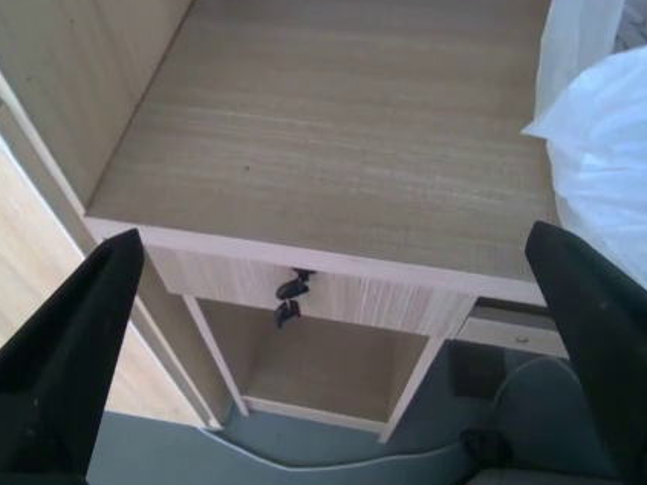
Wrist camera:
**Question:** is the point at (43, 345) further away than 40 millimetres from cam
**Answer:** Yes.

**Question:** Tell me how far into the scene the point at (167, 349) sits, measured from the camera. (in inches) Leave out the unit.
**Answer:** 23.8

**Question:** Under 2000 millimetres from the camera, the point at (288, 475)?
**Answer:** Yes.

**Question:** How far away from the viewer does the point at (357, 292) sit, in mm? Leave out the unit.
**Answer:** 433

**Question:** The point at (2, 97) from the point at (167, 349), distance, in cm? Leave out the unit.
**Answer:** 38.9

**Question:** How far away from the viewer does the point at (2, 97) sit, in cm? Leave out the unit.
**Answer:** 28.4

